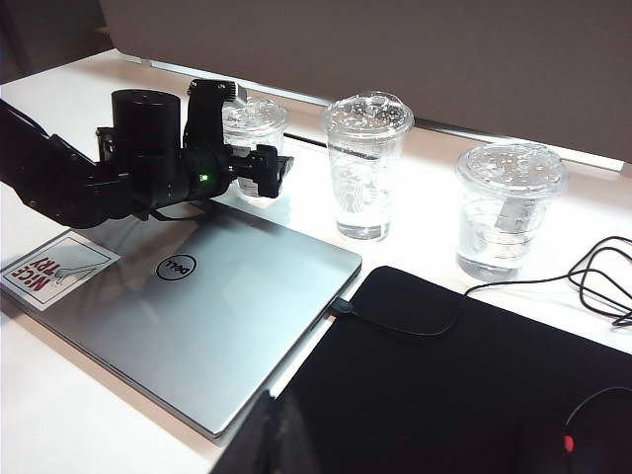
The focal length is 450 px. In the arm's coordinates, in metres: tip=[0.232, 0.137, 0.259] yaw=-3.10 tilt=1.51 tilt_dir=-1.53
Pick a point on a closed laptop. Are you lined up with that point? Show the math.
Closed laptop: at (189, 316)
Going straight down, the gripper lands: below the picture
Offset right in the picture ≈ -0.120 m
Offset up in the picture ≈ 0.236 m
Picture right, in the arm's axes = (cos(yaw), sin(yaw)) = (cos(-3.10), sin(-3.10)) = (-0.999, -0.042)
Picture up, in the arm's axes = (-sin(yaw), cos(yaw)) = (0.042, -0.999)
Move = offset right * picture right + offset up * picture up = -0.120 * (-0.999, -0.042) + 0.236 * (0.042, -0.999) = (0.130, -0.231) m
New position = tip + move = (0.232, 0.137) + (0.130, -0.231) = (0.362, -0.094) m
Length of the move = sqrt(0.130^2 + (-0.231)^2) = 0.265 m
Lined up (within 0.02 m)? 0.265 >= 0.02, so no
